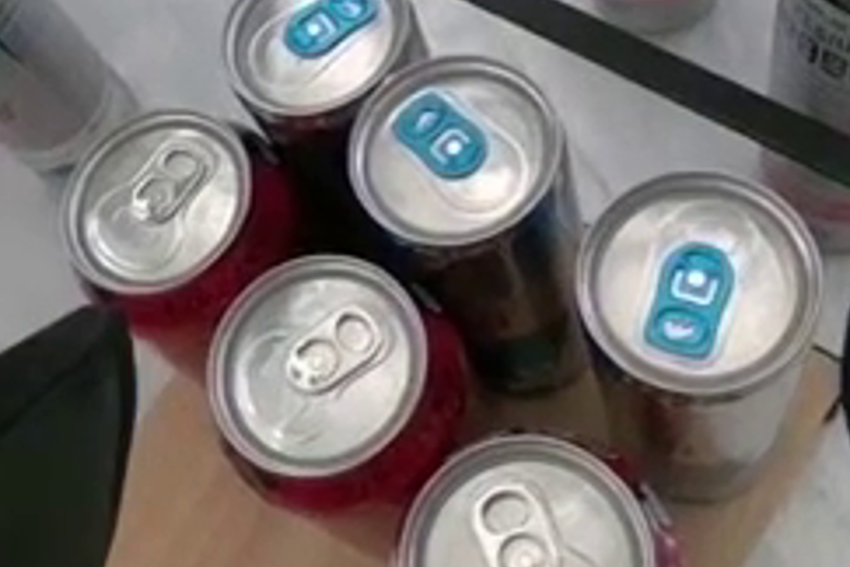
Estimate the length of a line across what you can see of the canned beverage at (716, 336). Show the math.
Actual span ≈ 4.6 cm
Opposite edges: (589, 336), (809, 336)
Span in the image = 809 - 589 = 220 px
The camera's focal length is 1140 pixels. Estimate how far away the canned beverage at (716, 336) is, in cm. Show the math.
Depth = focal length * actual span / span in the image = 1140 * 4.6 / 220 = 23.8 cm
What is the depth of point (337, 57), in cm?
29.6
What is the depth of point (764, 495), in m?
0.354
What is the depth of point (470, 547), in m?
0.246
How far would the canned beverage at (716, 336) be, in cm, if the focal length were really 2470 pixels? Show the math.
Depth = focal length * actual span / span in the image = 2470 * 4.6 / 220 = 51.6 cm
